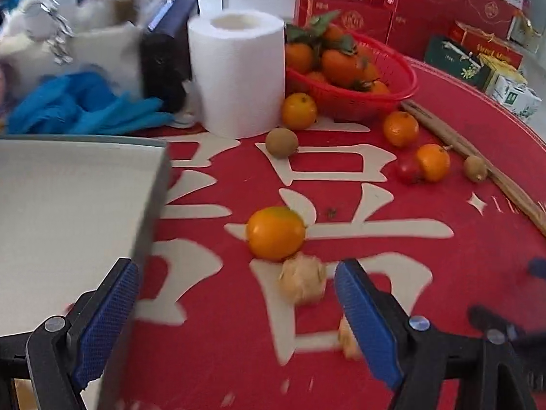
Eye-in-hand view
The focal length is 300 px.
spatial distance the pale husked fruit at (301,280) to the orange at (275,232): 0.03 metres
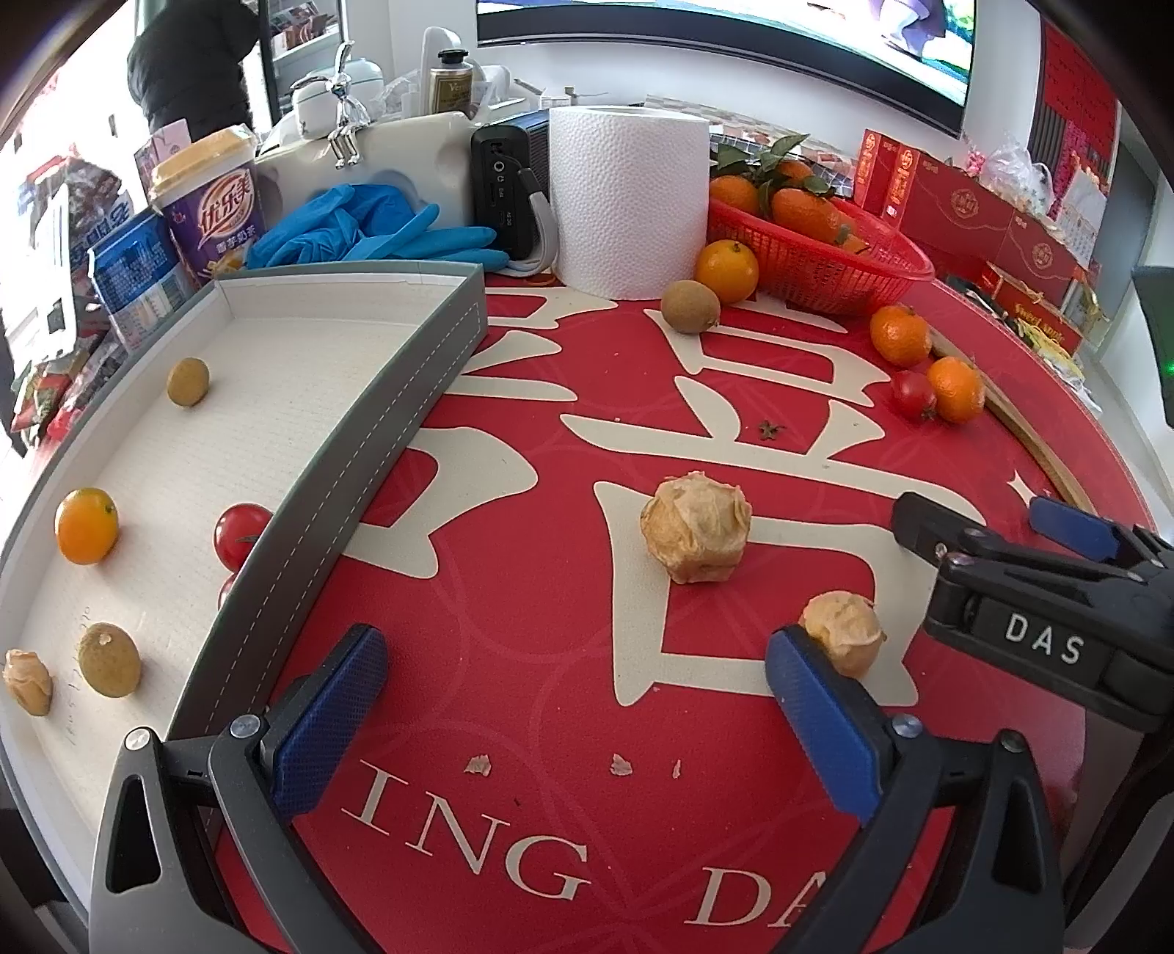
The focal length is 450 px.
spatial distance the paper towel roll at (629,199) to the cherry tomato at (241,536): 0.20 metres
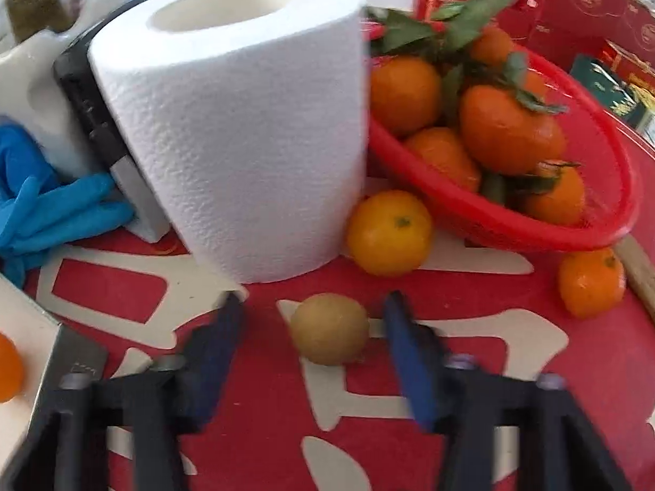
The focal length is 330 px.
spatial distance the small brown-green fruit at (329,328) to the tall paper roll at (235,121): 0.07 metres
